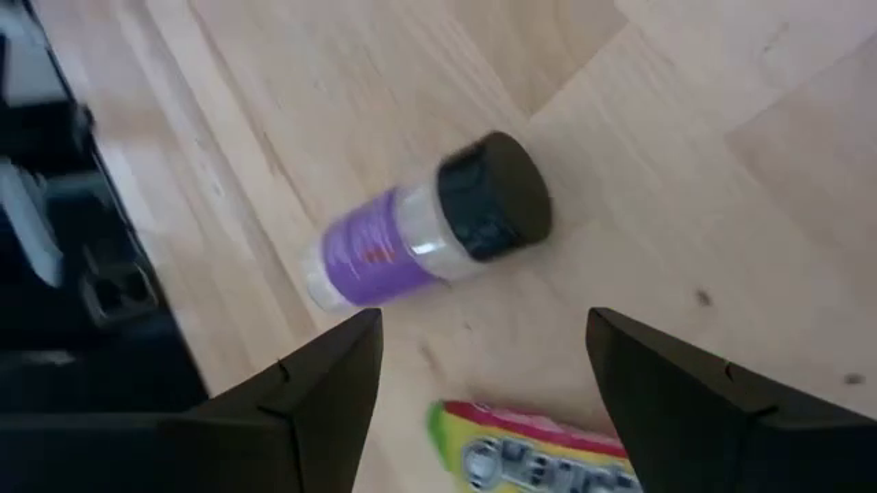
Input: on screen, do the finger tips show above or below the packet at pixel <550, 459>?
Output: Above.
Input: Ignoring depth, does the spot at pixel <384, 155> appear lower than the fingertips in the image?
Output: No.
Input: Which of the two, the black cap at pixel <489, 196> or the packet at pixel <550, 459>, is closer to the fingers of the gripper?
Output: The black cap.
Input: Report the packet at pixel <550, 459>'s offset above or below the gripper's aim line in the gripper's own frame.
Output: Down: 7.8 centimeters.
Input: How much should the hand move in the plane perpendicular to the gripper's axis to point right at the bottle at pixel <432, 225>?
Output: Left: 1.3 centimeters, up: 0.8 centimeters.
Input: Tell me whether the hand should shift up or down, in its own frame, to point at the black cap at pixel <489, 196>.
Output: Up.
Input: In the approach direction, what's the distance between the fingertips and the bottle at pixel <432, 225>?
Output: 5.6 centimeters.
